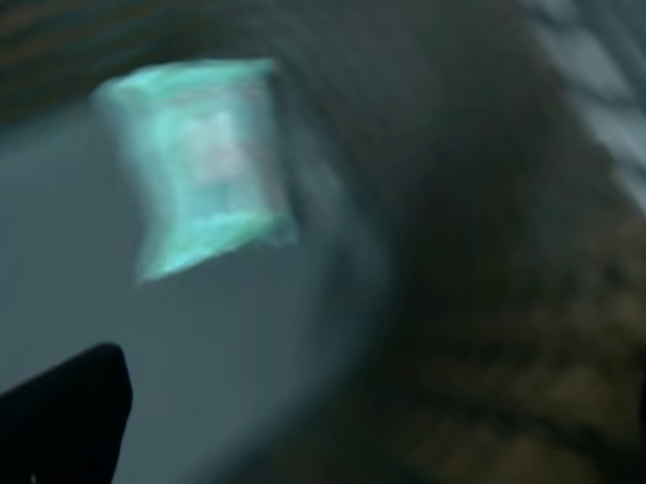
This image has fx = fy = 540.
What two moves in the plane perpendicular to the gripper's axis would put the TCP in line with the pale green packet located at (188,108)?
Left: 12.1 cm / down: 3.2 cm
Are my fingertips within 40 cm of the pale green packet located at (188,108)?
Yes
